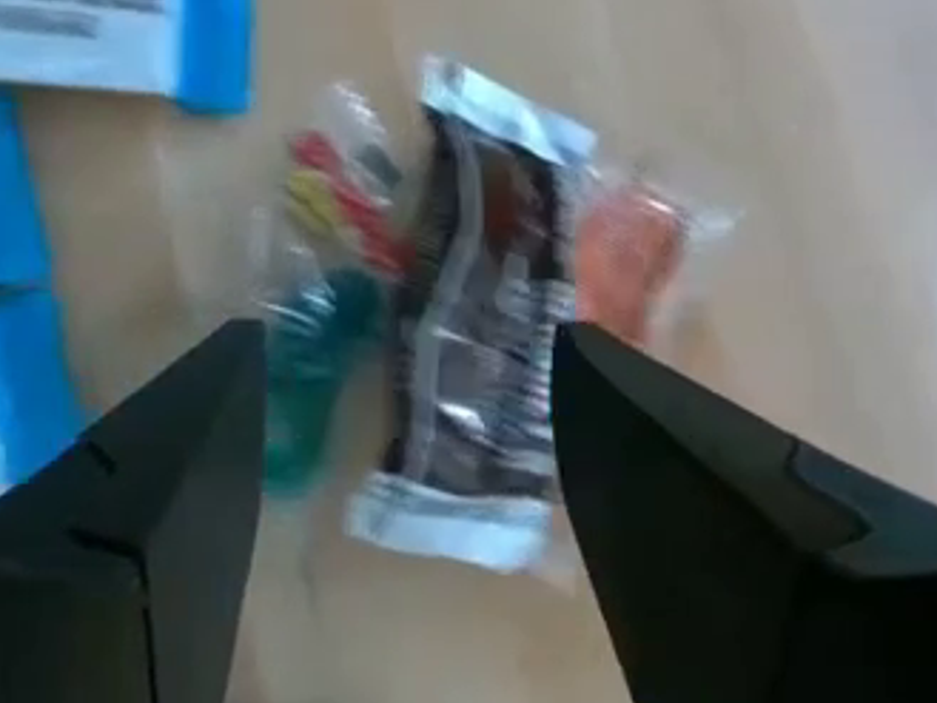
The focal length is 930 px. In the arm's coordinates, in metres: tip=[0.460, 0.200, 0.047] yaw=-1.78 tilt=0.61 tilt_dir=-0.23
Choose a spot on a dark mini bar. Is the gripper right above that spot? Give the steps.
Dark mini bar: at (477, 320)
Where the gripper would land: (415, 391)
Offset right in the picture ≈ 0.009 m
Offset up in the picture ≈ 0.011 m
Picture right, in the arm's axes = (cos(yaw), sin(yaw)) = (cos(-1.78), sin(-1.78)) = (-0.208, -0.978)
Picture up, in the arm's axes = (-sin(yaw), cos(yaw)) = (0.978, -0.208)
Move = offset right · picture right + offset up · picture up = 0.009 · (-0.208, -0.978) + 0.011 · (0.978, -0.208) = (0.009, -0.011) m
Target = tip + move = (0.460, 0.200) + (0.009, -0.011) = (0.469, 0.189) m
Distance to move = √(0.009² + (-0.011)²) = 0.014 m
Lined up (within 0.02 m)? 0.014 < 0.02, so yes
